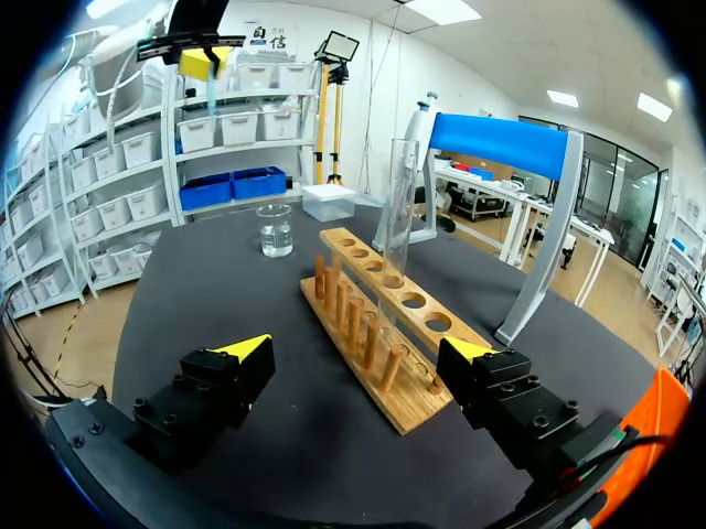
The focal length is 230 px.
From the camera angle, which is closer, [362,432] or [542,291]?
[362,432]

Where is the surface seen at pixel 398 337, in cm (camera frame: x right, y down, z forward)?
(4.5, 8.8, 24.2)

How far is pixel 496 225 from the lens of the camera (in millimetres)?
3006

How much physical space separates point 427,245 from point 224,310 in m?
0.401

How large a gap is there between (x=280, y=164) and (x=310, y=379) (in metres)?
2.288

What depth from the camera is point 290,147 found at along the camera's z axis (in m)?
2.065

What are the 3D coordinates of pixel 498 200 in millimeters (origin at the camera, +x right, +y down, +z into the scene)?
(2221, -904, 3132)

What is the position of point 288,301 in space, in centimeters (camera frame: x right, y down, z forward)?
(-9.5, 6.1, 30.6)

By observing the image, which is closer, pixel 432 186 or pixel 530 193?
pixel 432 186

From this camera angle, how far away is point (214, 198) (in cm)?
142.7

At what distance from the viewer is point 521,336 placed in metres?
0.247

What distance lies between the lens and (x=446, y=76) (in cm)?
255.7

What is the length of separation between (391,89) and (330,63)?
1313mm

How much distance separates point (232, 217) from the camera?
1.931 ft

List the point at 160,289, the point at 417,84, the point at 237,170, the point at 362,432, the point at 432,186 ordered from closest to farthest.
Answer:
1. the point at 362,432
2. the point at 160,289
3. the point at 432,186
4. the point at 237,170
5. the point at 417,84

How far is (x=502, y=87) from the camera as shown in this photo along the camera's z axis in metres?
3.120

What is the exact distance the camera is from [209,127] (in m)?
1.182

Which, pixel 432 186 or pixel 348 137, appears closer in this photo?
pixel 432 186

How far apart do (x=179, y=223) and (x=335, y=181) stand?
139.9cm

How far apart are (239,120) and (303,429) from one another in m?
1.720

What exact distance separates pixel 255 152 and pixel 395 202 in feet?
7.349

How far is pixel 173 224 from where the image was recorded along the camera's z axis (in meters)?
1.359

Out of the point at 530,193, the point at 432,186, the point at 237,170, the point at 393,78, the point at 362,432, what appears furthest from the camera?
the point at 530,193
